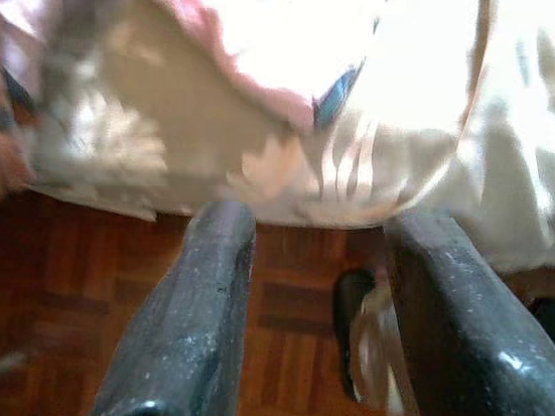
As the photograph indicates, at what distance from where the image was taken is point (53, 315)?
752 mm

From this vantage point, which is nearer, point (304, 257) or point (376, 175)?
point (376, 175)

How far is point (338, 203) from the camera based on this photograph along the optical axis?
0.928ft

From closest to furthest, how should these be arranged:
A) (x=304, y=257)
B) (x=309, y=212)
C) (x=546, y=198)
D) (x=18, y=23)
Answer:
1. (x=18, y=23)
2. (x=546, y=198)
3. (x=309, y=212)
4. (x=304, y=257)

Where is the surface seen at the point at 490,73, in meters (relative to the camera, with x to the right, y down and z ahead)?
(0.117, -0.074, 0.217)

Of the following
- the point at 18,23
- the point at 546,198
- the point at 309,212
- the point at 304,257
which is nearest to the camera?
the point at 18,23

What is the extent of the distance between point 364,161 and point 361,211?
0.155ft

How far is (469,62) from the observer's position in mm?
223

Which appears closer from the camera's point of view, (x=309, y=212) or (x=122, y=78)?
(x=122, y=78)

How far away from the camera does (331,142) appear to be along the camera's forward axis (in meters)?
0.25

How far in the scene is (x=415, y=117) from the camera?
0.765ft

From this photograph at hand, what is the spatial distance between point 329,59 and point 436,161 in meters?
0.09

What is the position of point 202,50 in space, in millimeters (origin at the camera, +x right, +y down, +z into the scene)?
(-43, -90, 231)

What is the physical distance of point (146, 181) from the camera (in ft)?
0.97

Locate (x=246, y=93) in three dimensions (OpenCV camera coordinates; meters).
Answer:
(-0.018, -0.065, 0.229)

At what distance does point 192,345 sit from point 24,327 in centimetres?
87.9

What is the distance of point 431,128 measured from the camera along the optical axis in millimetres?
233

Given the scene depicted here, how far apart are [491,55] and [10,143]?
0.908 ft

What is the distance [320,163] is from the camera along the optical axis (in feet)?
0.83

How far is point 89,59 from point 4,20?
0.05 meters

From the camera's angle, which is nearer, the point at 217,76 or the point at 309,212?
the point at 217,76

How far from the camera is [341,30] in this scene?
0.22m

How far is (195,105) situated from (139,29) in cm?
5.4
